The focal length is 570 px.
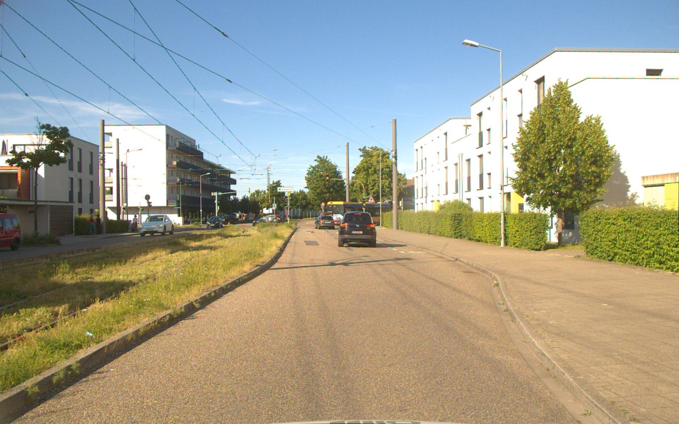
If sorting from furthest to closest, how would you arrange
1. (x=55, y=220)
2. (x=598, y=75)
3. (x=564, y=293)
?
(x=55, y=220), (x=598, y=75), (x=564, y=293)

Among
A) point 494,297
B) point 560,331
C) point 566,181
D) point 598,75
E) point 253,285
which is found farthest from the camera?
point 598,75

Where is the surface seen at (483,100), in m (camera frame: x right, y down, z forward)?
(9.57, -7.15, 39.44)

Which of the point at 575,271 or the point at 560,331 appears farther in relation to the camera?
the point at 575,271

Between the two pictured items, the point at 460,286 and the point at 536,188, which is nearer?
the point at 460,286

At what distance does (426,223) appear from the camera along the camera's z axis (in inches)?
1622

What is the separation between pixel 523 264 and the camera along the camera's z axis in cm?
1624

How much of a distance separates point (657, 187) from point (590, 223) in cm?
707

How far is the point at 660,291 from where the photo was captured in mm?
9983

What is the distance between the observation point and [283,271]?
1480 centimetres

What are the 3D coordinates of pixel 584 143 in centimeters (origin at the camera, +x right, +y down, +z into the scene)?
(912, -234, 2178)

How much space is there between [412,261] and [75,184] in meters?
46.9

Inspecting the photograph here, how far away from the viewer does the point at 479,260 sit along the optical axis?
726 inches

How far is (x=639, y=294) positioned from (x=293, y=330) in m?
6.11

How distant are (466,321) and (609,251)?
1056 centimetres

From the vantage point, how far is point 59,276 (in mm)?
13448

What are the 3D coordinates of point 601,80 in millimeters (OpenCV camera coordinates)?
(11279, -5364, 25082)

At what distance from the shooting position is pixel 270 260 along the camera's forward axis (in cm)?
1713

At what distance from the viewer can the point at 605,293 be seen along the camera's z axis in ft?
32.9

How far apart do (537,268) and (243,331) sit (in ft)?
33.2

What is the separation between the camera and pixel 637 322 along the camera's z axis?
290 inches

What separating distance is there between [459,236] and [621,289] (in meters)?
23.3

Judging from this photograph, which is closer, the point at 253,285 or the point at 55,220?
the point at 253,285
